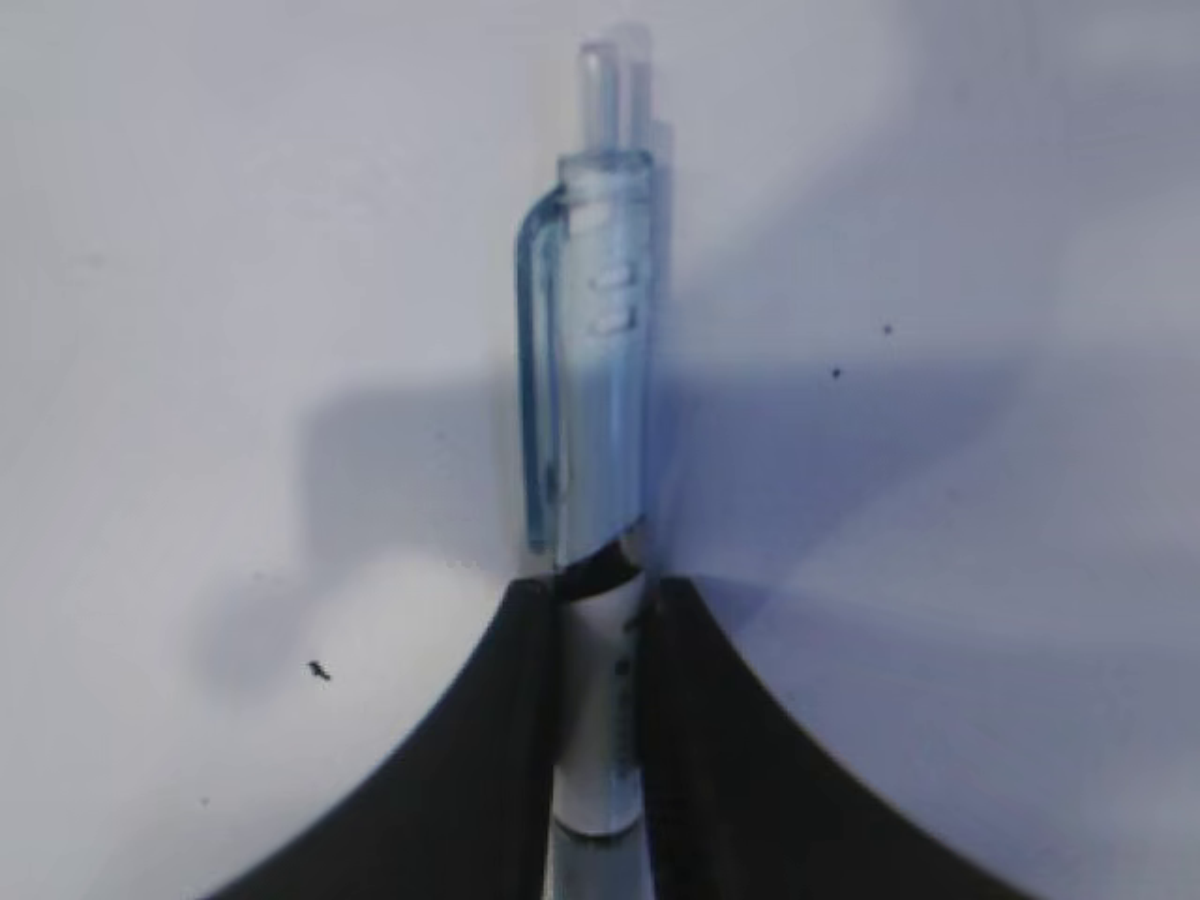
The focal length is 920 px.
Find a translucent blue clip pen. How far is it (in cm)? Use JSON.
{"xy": [585, 280], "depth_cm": 10.1}
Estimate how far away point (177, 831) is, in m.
0.135
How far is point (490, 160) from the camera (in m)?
0.108
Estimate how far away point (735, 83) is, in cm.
10.3
